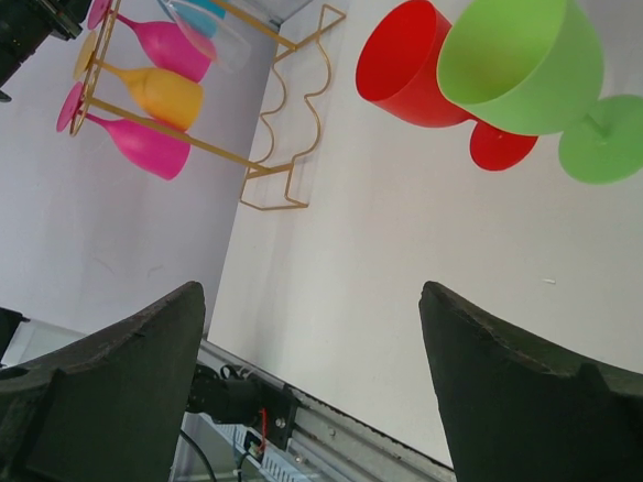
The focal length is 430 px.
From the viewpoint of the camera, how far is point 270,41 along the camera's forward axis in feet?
3.307

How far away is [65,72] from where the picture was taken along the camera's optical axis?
0.768 metres

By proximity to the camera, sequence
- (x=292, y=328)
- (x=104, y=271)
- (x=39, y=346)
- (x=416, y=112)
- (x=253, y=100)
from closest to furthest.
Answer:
(x=416, y=112) → (x=39, y=346) → (x=292, y=328) → (x=104, y=271) → (x=253, y=100)

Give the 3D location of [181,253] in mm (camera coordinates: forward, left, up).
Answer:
(896, 294, -26)

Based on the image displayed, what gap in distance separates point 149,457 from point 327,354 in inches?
18.76

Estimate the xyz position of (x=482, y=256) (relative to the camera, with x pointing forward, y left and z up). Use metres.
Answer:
(0.415, -0.155, -0.015)

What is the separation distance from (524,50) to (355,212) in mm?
317

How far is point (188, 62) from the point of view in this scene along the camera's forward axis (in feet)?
2.203

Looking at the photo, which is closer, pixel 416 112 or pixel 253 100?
pixel 416 112

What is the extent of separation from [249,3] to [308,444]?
0.860m

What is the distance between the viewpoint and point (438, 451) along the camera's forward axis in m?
0.401

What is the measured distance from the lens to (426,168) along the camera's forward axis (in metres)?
0.500

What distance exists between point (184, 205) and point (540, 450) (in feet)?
2.939

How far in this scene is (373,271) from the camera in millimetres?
530

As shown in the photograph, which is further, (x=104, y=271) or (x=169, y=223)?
(x=169, y=223)

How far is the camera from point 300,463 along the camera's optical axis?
550mm

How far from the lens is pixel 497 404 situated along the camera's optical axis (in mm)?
88

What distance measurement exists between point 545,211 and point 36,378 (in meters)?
0.395

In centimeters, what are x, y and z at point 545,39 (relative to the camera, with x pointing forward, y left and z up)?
(28.8, -15.1, 13.6)

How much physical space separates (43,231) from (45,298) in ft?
0.394

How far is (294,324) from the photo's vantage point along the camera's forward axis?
63.6cm

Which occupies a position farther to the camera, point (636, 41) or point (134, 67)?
point (134, 67)

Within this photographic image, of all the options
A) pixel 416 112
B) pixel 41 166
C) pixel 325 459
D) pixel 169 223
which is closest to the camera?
pixel 416 112
